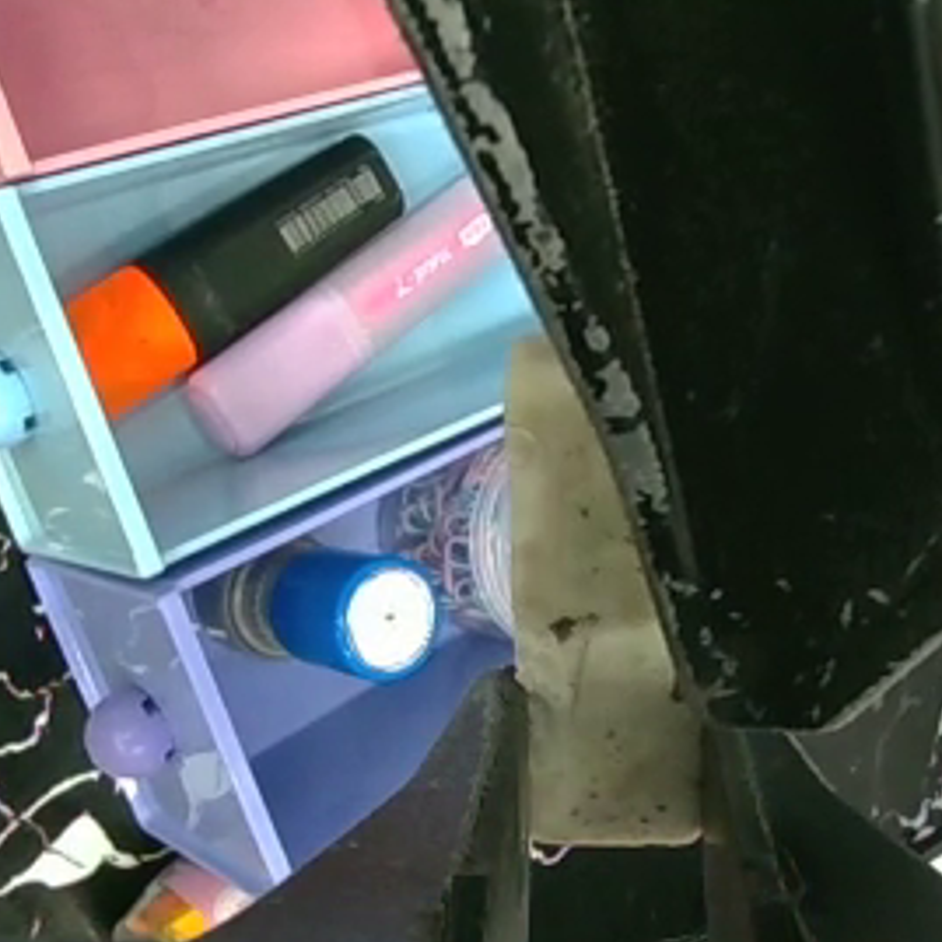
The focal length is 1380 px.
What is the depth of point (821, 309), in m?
0.079
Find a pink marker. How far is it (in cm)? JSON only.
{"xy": [341, 323], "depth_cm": 34.0}
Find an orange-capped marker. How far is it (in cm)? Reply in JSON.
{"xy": [222, 271], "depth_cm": 32.1}
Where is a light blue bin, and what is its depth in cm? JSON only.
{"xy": [29, 435], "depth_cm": 27.7}
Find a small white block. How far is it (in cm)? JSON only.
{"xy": [590, 600], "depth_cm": 12.9}
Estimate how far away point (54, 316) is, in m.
0.243
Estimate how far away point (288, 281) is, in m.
0.335
